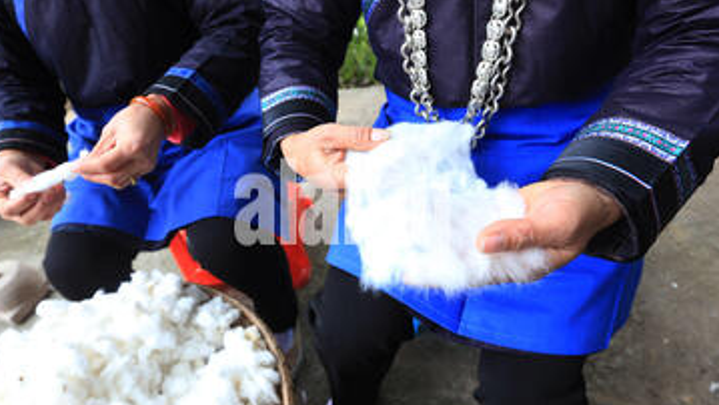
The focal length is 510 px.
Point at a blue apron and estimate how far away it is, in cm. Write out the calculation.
Pixel: (543, 301)
Edges: (463, 113), (559, 353)
Span in the image = √((559 - 463)² + (353 - 113)²) = 258 px
Actual span ≈ 34.6 cm
Distance from the camera = focal length × actual span / span in the image = 510 × 34.6 / 258 = 68.4 cm
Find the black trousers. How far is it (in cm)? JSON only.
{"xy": [503, 391], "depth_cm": 69.0}
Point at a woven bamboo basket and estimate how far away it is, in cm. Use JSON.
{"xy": [285, 397], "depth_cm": 66.2}
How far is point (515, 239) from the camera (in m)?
0.536
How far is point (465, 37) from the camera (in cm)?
66.3
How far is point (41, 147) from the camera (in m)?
0.948
